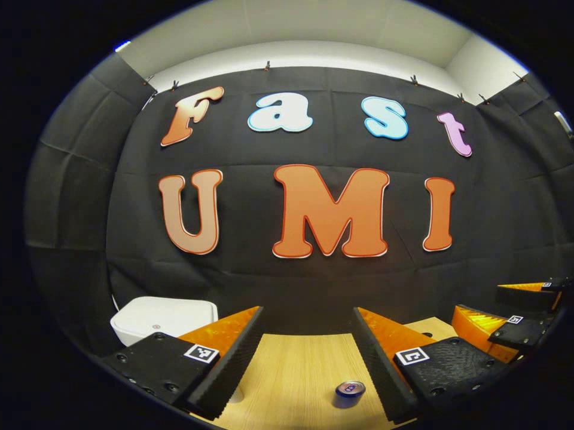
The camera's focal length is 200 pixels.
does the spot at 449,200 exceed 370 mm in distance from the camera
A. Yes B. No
A. Yes
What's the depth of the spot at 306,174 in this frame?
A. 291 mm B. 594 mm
B. 594 mm
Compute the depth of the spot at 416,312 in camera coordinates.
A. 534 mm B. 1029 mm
A. 534 mm
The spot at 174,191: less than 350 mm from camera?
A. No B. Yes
A. No
